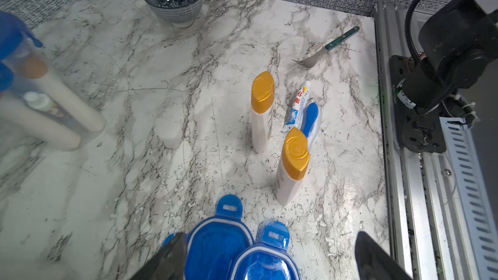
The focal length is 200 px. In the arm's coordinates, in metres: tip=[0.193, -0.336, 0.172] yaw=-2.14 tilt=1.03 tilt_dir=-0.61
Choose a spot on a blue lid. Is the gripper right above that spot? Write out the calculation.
Blue lid: pixel (219, 238)
Spot straight below the gripper: (259, 252)
Gap right in the picture ≈ -0.045 m
Gap up in the picture ≈ 0.015 m
Picture right, in the arm's axes = (cos(yaw), sin(yaw)) = (cos(-2.14), sin(-2.14)) = (-0.539, -0.842)
Picture up, in the arm's axes = (-sin(yaw), cos(yaw)) = (0.842, -0.539)
Move = gap right × picture right + gap up × picture up = -0.045 × (-0.539, -0.842) + 0.015 × (0.842, -0.539) = (0.037, 0.030) m
New position = tip + move = (0.193, -0.336) + (0.037, 0.030) = (0.230, -0.306) m
Distance to move = √(0.037² + 0.030²) = 0.048 m
Lined up (within 0.02 m)? 0.048 ≥ 0.02, so no
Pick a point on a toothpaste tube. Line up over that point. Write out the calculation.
Toothpaste tube: pixel (294, 118)
Spot straight below the gripper: (259, 252)
Gap right in the picture ≈ 0.052 m
Gap up in the picture ≈ 0.166 m
Picture right, in the arm's axes = (cos(yaw), sin(yaw)) = (cos(-2.14), sin(-2.14)) = (-0.539, -0.842)
Picture up, in the arm's axes = (-sin(yaw), cos(yaw)) = (0.842, -0.539)
Move = gap right × picture right + gap up × picture up = 0.052 × (-0.539, -0.842) + 0.166 × (0.842, -0.539) = (0.112, -0.133) m
New position = tip + move = (0.193, -0.336) + (0.112, -0.133) = (0.305, -0.469) m
Distance to move = √(0.112² + (-0.133)²) = 0.174 m
Already lined up (within 0.02 m)? 0.174 ≥ 0.02, so no
